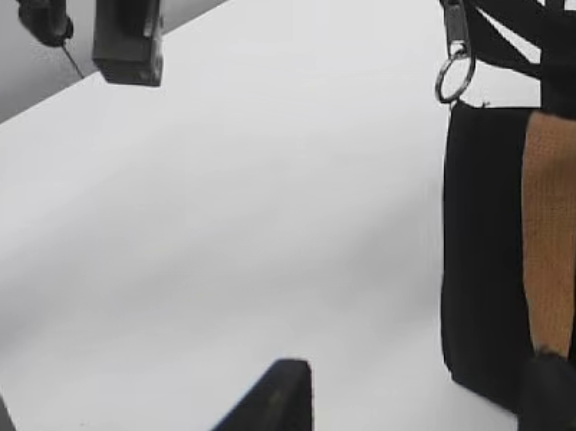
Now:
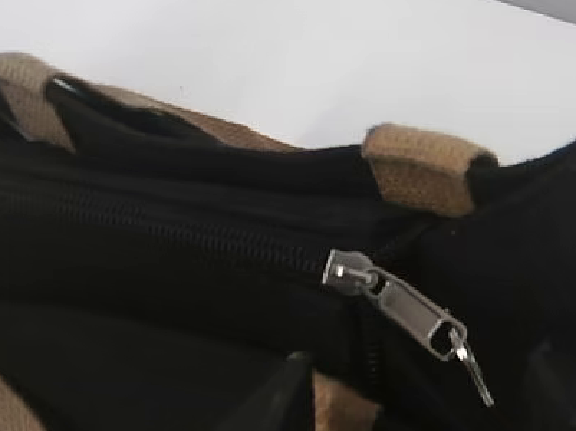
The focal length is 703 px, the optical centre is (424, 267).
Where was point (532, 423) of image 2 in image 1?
on the gripper
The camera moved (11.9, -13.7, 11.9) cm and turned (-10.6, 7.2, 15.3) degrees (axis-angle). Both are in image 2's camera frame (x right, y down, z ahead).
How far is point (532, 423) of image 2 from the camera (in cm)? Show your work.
In image 1: it moves with the camera, so can't triangulate
Depth ≈ 10.8 cm
